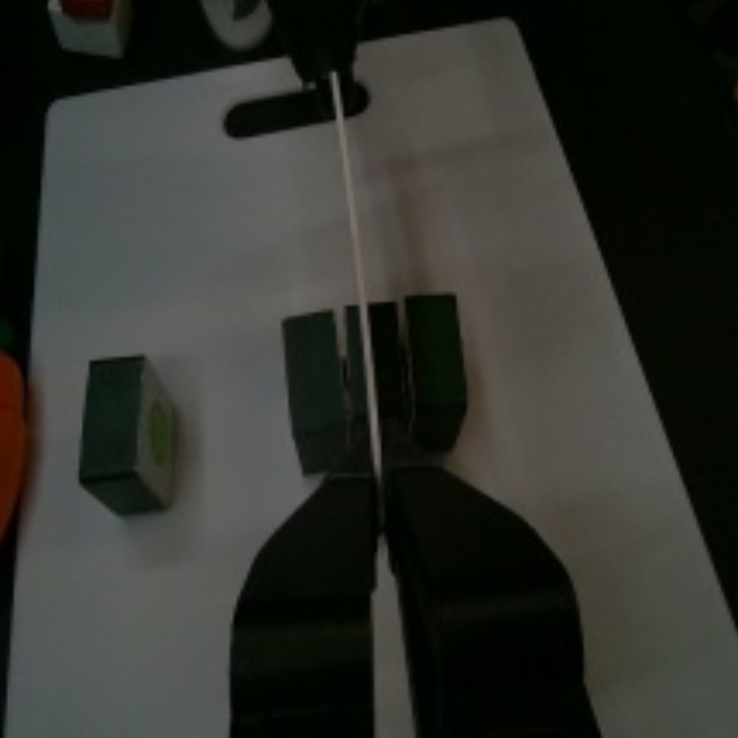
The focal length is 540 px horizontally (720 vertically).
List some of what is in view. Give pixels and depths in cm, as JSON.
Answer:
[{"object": "white cutting board", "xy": [578, 437], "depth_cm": 20.2}, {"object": "dark green sushi roll", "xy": [389, 358], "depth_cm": 17.6}]

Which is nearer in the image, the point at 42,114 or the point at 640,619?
the point at 640,619

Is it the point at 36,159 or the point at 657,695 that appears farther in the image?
the point at 36,159

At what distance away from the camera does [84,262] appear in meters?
0.23

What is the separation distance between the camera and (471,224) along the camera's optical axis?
9.15 inches

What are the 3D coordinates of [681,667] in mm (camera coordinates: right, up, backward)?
(103, -74, -177)

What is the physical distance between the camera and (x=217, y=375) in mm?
210

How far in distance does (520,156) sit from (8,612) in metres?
0.24

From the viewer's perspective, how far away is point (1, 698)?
0.573 feet

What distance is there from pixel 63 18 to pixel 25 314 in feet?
0.38

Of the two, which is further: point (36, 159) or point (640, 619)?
point (36, 159)

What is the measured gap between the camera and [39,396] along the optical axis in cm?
20.7

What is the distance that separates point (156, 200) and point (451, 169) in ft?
0.43

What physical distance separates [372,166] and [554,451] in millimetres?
121

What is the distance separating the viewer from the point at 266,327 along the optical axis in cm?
21.7

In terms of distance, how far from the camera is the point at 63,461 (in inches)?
7.84

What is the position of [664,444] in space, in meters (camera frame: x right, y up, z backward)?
(0.111, -0.021, -0.201)

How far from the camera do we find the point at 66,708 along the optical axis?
17.3 cm
